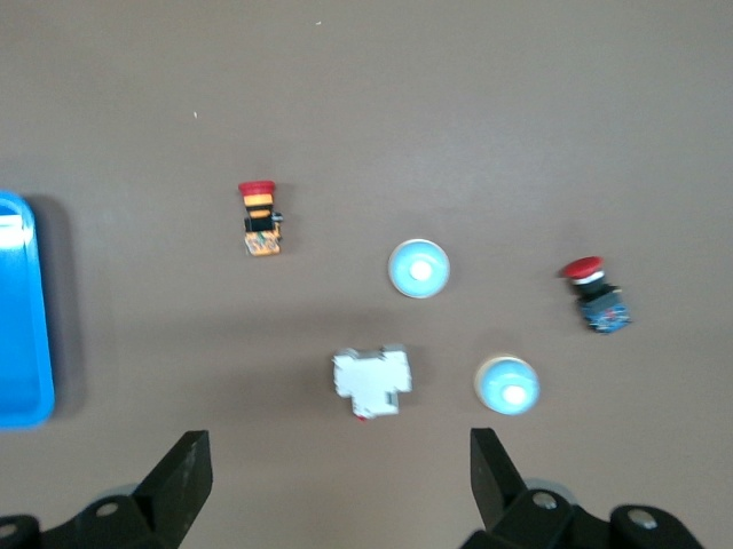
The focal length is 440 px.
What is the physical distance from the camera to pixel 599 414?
49.5cm

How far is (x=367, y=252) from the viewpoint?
491mm

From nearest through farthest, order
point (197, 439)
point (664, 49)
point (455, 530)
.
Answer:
point (197, 439) → point (664, 49) → point (455, 530)

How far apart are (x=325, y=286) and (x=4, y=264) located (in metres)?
0.373

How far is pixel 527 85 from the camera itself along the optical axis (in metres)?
0.466

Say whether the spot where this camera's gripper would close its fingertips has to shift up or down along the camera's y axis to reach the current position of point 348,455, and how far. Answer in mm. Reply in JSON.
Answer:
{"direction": "down", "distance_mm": 149}

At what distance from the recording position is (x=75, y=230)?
1.644ft

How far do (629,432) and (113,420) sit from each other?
0.596 meters

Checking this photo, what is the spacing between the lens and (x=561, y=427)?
0.498 meters

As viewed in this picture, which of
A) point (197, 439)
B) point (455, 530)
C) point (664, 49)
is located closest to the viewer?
point (197, 439)

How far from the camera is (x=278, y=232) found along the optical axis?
48.3 cm

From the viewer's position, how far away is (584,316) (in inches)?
19.07

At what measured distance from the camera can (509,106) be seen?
46.9 cm

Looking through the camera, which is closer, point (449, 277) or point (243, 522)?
point (449, 277)

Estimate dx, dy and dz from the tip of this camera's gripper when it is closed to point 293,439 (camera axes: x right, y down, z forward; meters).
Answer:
(-0.077, 0.130, 0.349)

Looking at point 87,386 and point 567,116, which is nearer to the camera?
point 567,116

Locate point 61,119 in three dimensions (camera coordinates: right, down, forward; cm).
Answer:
(-34.5, -17.6, 49.1)

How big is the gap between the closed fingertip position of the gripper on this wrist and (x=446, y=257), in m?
0.331

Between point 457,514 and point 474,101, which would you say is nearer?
point 474,101

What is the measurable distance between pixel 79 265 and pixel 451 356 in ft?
1.434

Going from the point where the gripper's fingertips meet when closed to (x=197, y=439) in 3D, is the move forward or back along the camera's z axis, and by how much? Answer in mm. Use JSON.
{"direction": "back", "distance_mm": 23}

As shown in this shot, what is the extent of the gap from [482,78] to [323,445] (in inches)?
17.50

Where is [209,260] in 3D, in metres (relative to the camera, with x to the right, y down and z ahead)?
(-0.180, -0.018, 0.498)

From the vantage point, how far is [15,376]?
517 millimetres

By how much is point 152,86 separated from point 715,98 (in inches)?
23.64

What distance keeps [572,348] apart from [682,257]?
152mm

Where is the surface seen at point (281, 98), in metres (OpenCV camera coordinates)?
(-0.095, -0.193, 0.479)
